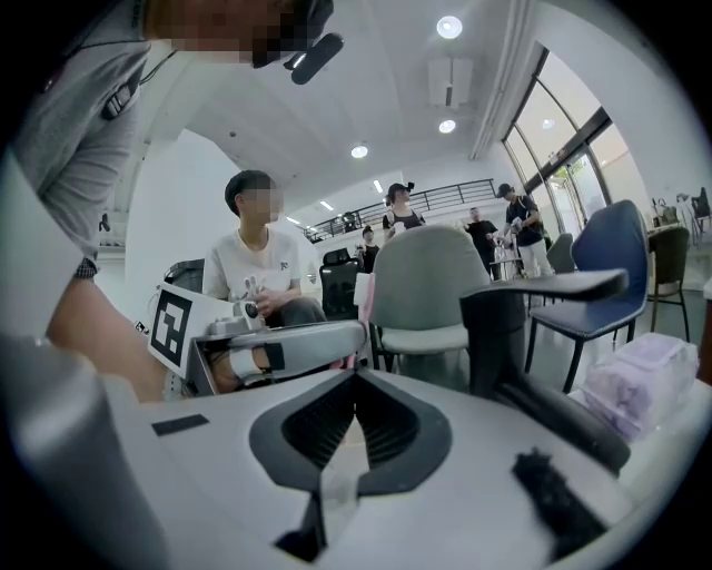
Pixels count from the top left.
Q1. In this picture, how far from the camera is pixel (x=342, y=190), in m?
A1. 5.837 meters or so.

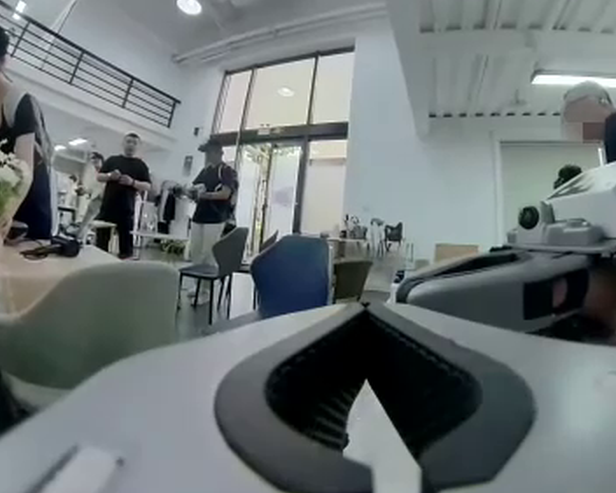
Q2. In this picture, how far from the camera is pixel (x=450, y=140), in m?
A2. 3.363 meters or so.

